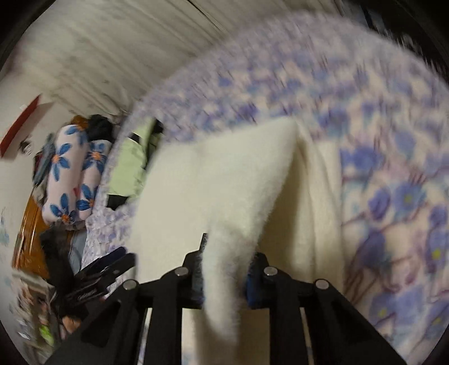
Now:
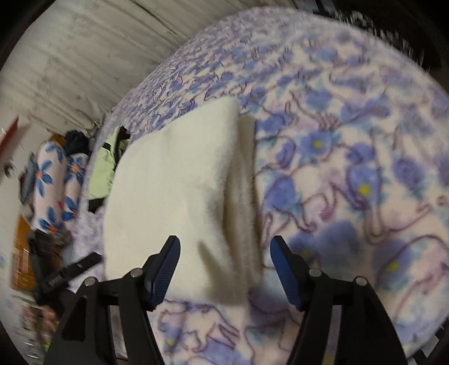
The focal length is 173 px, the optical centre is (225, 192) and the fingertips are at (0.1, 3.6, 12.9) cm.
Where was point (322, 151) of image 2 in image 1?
[412, 208]
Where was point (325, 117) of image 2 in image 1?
[413, 167]
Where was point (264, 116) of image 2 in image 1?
[351, 147]
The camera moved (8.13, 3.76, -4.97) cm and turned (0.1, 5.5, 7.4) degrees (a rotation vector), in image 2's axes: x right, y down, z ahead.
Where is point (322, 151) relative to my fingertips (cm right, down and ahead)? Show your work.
Match in image 1: (412, 208)
Lens distortion: too large to triangulate
Estimated depth ~ 16.5 cm
Right of the camera ~ 10.8 cm
Down from the camera ~ -4.6 cm
Offset = (right, down, depth) - fingertips = (10.8, -4.6, 16.5) - (0.1, 3.6, 12.9) = (10.7, -8.2, 3.6) cm
If I closed now, would that point be between the fingertips? no
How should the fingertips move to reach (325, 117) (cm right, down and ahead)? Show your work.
Match in image 1: (413, 167)
Lens distortion: too large to triangulate
Estimated depth ~ 17.8 cm
Right of the camera ~ 12.8 cm
Down from the camera ~ -9.6 cm
Offset = (right, down, depth) - fingertips = (12.8, -9.6, 17.8) - (0.1, 3.6, 12.9) = (12.7, -13.2, 4.9) cm
If I closed now, would that point be between the fingertips? no
